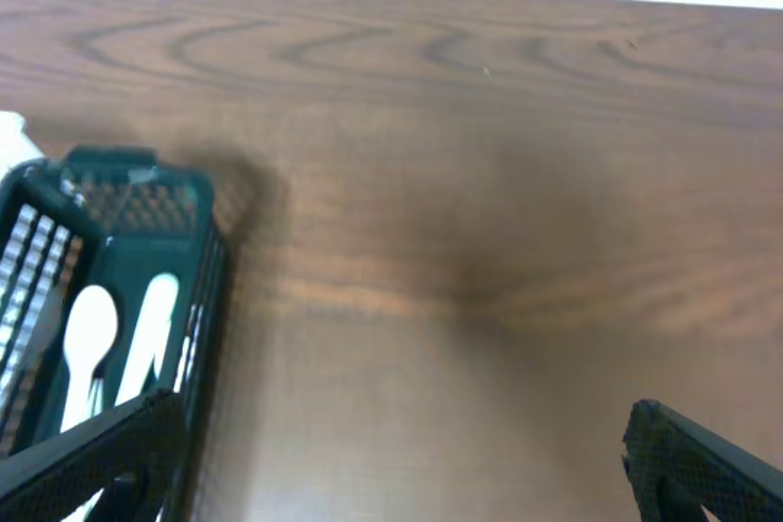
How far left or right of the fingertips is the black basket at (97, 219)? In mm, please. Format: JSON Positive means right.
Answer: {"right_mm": -219}
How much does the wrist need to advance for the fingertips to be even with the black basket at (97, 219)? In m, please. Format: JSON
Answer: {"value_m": 0.242}
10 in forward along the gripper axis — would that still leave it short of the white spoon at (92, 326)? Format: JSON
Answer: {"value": false}
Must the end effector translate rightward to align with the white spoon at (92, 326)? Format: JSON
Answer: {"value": false}
